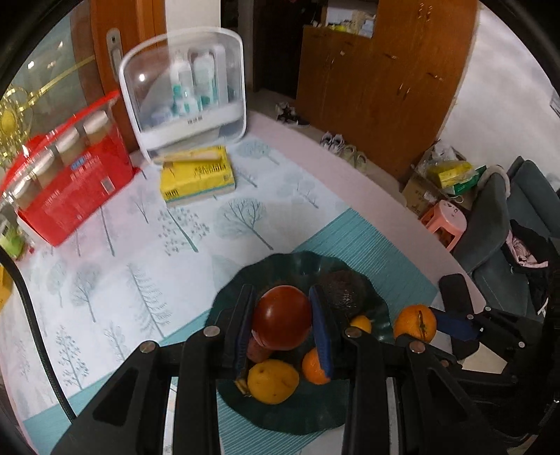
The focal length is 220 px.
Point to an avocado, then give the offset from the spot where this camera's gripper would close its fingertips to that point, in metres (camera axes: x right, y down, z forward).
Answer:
(341, 290), offset (0.073, 0.027, 0.106)

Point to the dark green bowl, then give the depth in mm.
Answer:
[379,308], 254 mm

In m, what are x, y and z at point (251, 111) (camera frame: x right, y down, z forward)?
(-0.087, -0.396, 0.595)

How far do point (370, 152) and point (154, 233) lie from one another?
5.823 feet

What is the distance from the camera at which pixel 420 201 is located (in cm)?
127.9

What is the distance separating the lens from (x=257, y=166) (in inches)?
17.09

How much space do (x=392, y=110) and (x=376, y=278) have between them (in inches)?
60.37

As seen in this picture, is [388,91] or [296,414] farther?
[388,91]

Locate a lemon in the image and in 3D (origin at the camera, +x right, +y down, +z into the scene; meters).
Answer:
(273, 382), at (-0.005, 0.145, 0.180)

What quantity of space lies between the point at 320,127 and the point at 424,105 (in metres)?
1.060

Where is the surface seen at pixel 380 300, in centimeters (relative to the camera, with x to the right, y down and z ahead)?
(13.8, 8.6, 25.8)

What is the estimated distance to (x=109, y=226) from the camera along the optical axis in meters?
0.332

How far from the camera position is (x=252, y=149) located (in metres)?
0.468

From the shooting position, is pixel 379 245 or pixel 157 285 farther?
pixel 379 245

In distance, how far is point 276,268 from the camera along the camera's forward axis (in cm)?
28.8

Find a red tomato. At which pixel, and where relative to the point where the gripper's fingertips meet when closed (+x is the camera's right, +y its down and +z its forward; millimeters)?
(281, 317), offset (2, 4, -32)

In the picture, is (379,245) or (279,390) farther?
(379,245)

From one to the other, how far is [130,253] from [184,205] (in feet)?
0.437

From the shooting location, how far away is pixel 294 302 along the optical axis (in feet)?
0.340

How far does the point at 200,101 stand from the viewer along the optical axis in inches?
13.89

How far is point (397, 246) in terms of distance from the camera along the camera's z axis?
0.339 metres
